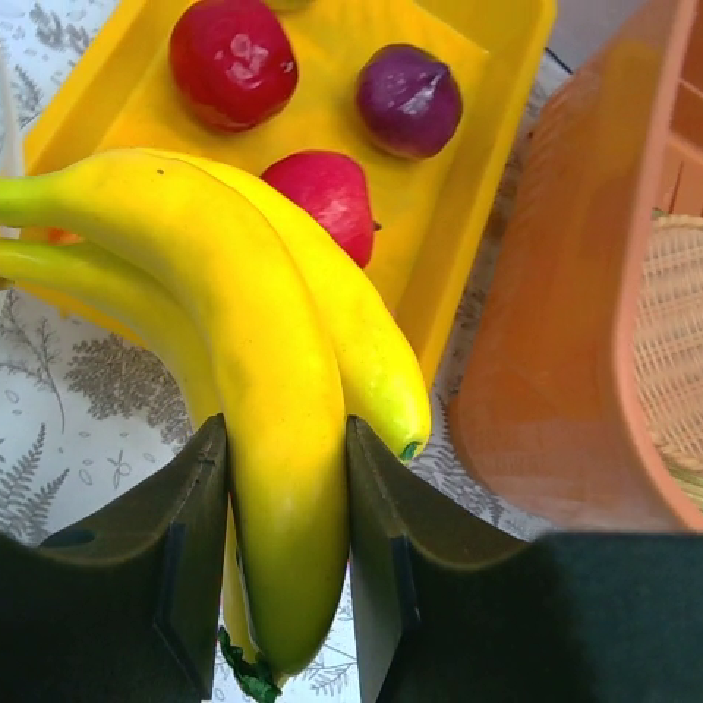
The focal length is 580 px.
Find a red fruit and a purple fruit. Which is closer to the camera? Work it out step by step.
Red fruit: at (233, 66), depth ~ 31.9 cm
Purple fruit: at (409, 101), depth ~ 36.6 cm
Compare the depths: 31.9 < 36.6
Answer: red fruit
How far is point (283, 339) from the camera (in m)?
0.131
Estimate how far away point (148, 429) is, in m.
0.331
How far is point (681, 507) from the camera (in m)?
0.222
